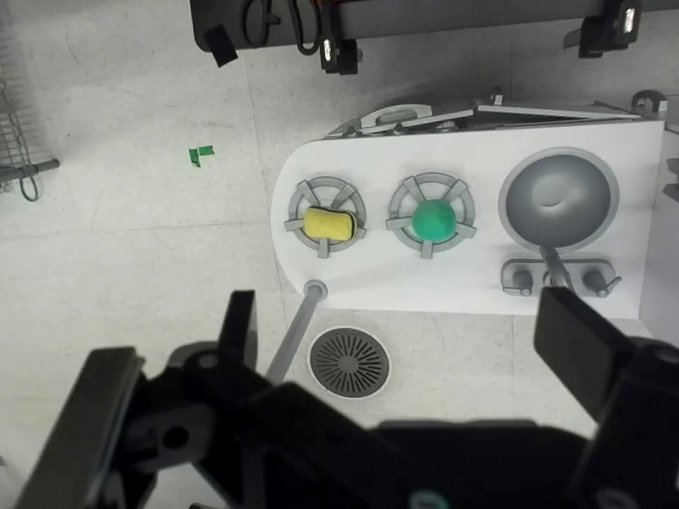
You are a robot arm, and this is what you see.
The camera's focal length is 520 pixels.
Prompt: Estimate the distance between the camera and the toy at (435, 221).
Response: 0.81 metres

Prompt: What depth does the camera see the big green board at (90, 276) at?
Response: I can't spot any big green board.

